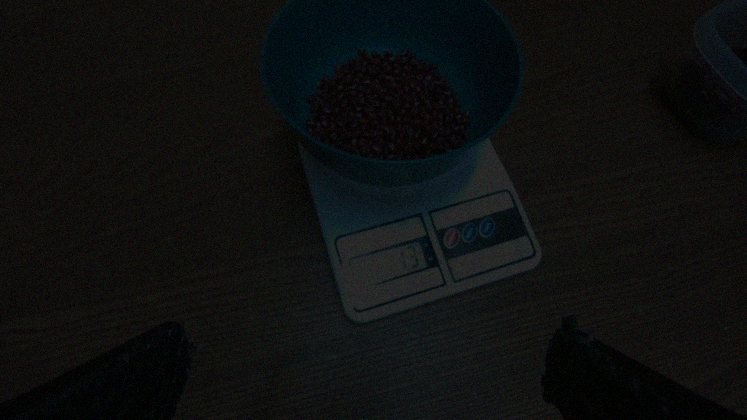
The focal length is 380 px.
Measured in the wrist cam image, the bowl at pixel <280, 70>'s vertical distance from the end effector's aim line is 0.05 m up.
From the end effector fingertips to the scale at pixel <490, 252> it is 0.20 m.
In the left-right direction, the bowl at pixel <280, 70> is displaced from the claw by 0.06 m to the left.
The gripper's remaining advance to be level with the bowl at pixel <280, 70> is 0.20 m.
